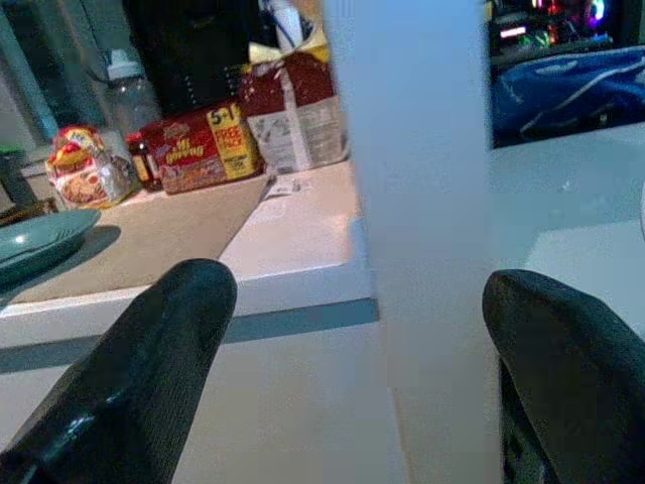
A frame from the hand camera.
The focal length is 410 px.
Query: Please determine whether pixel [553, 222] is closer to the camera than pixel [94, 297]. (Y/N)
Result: N
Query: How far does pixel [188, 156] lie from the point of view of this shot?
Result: About 25.9 inches
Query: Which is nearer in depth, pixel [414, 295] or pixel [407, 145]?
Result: Pixel [407, 145]
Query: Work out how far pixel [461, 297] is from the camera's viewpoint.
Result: About 12.6 inches
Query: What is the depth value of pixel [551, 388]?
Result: About 3.0 inches
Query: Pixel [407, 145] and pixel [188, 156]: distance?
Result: About 18.9 inches
